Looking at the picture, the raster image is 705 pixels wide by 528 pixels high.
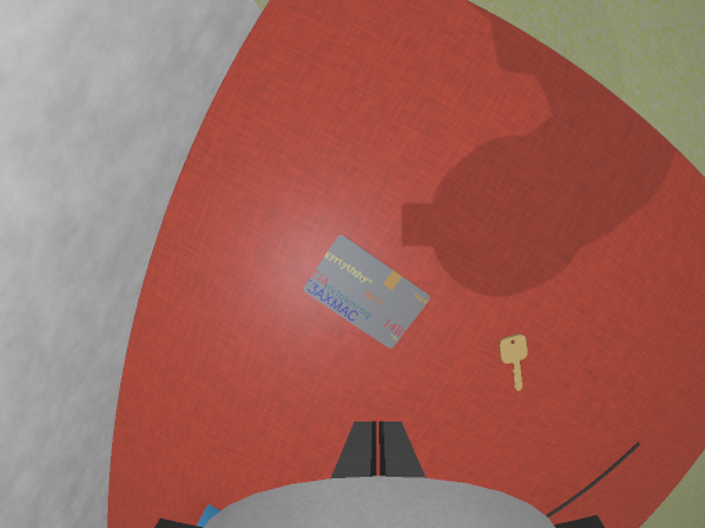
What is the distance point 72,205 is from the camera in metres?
0.358

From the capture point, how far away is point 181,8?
35.4 cm

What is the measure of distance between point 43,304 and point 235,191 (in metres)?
0.317

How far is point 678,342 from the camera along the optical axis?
0.915 ft

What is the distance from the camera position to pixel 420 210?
0.922 ft

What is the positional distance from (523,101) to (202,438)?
0.422 metres

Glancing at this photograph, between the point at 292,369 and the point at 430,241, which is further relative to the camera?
the point at 292,369

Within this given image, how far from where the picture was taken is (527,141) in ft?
0.866

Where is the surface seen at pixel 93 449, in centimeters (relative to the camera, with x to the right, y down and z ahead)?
(-55.5, 38.1, 61.0)

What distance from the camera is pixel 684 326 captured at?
275 mm

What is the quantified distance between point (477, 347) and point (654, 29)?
5.010ft

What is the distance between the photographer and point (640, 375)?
11.35 inches

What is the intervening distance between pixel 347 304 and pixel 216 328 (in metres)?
0.117

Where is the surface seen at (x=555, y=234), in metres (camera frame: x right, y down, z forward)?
(0.161, -0.025, 0.274)

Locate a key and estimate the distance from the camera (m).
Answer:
[514,355], 0.292 m

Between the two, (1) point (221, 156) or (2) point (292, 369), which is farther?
(2) point (292, 369)

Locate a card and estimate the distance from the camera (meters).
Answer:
(365, 292), 0.295 meters

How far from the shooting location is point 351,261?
0.292 m

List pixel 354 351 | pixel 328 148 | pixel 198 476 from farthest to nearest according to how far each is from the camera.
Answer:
pixel 198 476
pixel 354 351
pixel 328 148
